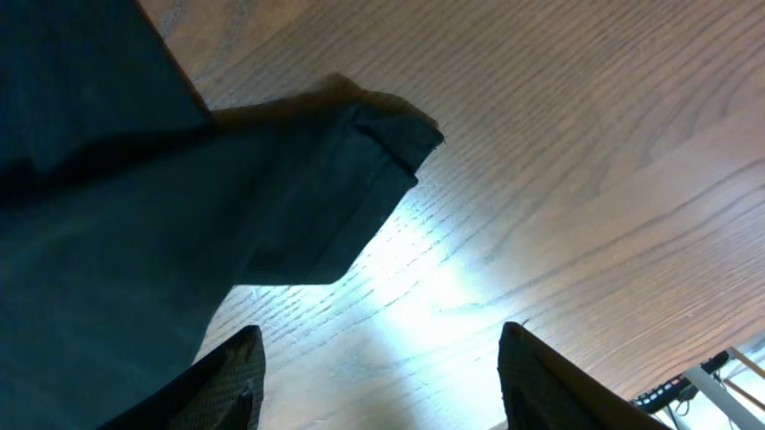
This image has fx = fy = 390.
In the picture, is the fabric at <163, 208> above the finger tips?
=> Yes.
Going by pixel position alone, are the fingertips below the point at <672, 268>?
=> Yes.
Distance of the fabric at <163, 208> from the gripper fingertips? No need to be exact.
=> It measures 146 millimeters.
